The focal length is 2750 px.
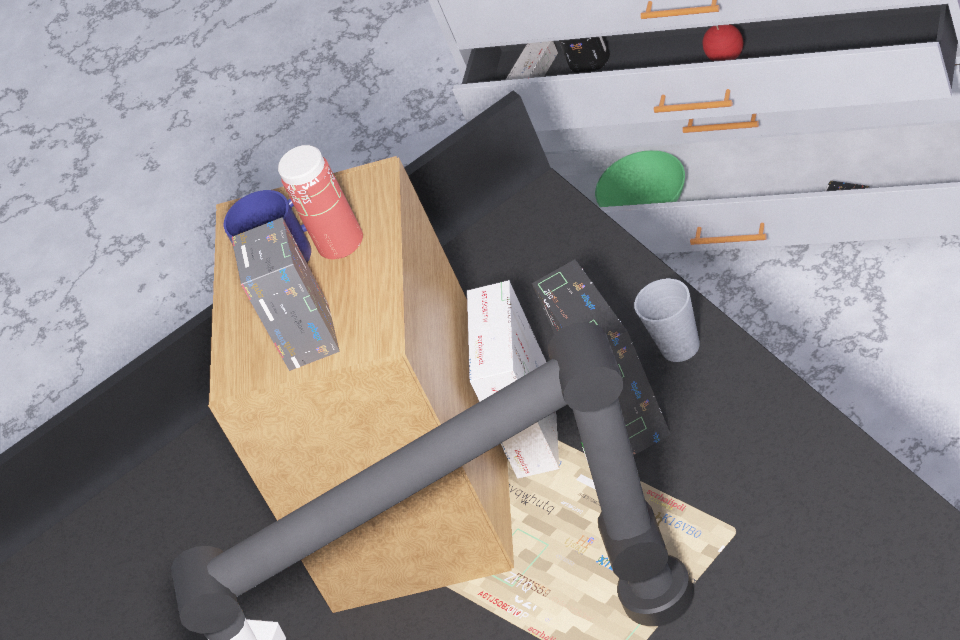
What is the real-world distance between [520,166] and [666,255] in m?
0.746

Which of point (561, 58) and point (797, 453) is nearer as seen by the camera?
point (797, 453)

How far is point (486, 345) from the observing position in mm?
3556

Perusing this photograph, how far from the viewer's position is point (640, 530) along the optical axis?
332.9 cm

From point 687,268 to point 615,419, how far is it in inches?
61.13

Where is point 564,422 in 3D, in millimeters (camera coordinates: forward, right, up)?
(3709, 114, -138)

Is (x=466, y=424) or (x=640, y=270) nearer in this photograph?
(x=466, y=424)

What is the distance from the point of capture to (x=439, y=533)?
11.498ft

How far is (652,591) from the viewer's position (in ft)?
11.181

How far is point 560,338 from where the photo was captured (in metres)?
3.152

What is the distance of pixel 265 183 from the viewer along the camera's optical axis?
5217mm

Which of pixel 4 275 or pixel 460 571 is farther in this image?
pixel 4 275

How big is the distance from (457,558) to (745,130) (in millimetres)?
1367

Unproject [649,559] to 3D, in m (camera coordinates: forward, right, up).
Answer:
(3.348, 0.207, -0.292)

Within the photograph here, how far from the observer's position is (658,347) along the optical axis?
371.2cm

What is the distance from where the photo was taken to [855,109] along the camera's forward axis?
4566 millimetres

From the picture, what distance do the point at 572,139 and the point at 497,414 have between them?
1.671m
